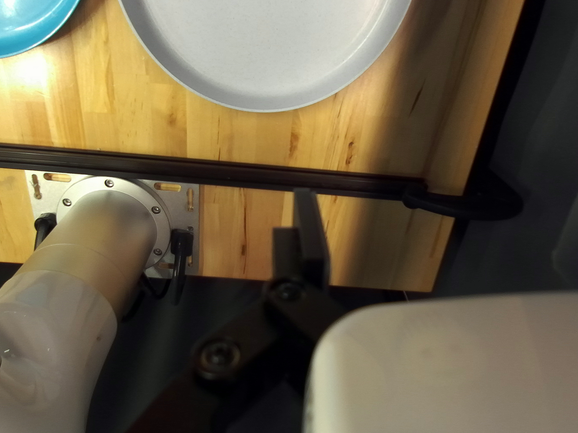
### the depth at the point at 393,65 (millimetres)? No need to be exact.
413

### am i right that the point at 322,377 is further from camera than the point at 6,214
no

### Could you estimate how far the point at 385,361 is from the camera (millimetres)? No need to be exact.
70

